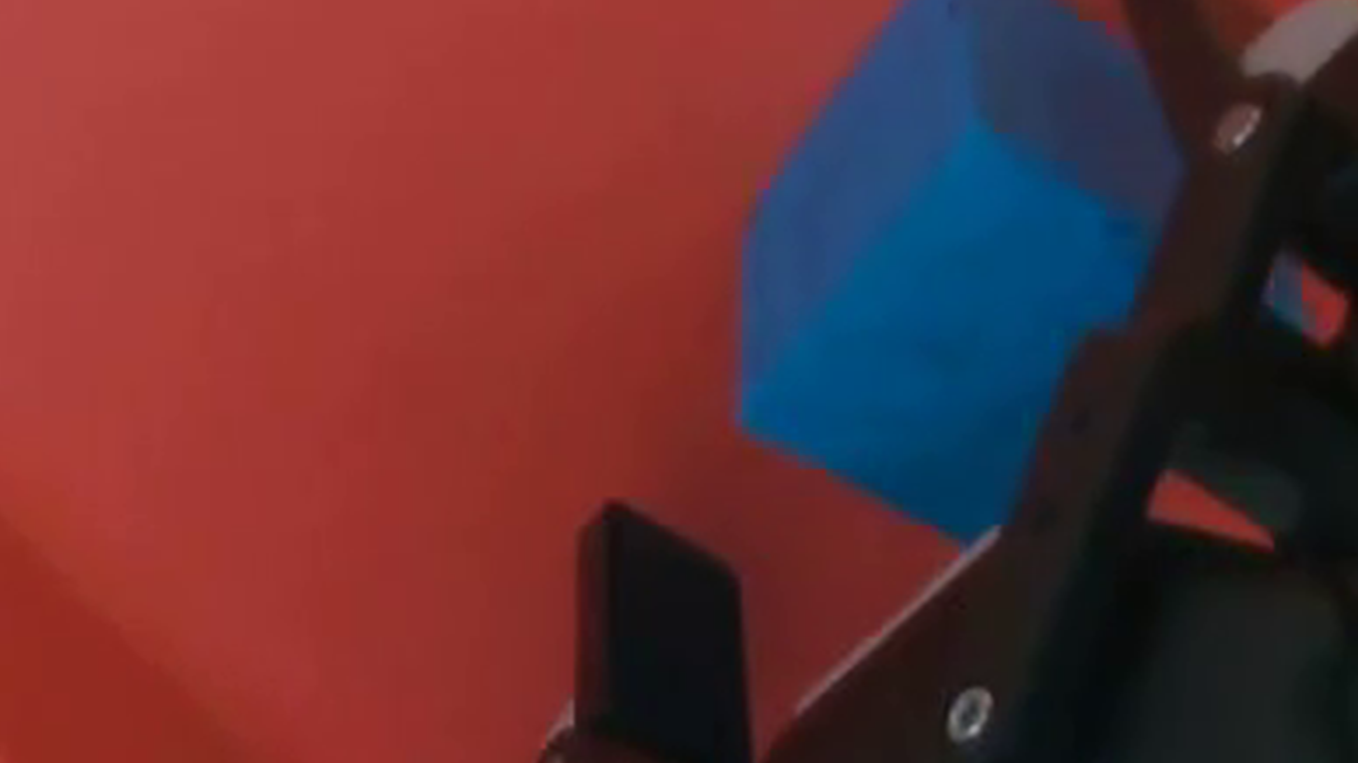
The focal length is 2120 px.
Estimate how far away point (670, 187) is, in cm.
29.5
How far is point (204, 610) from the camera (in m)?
0.354
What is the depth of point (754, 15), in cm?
27.7
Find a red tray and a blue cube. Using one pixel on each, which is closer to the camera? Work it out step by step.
Red tray: pixel (82, 211), depth ≈ 30.5 cm
Blue cube: pixel (953, 225), depth ≈ 22.6 cm
Depths: 22.6 < 30.5
Answer: blue cube
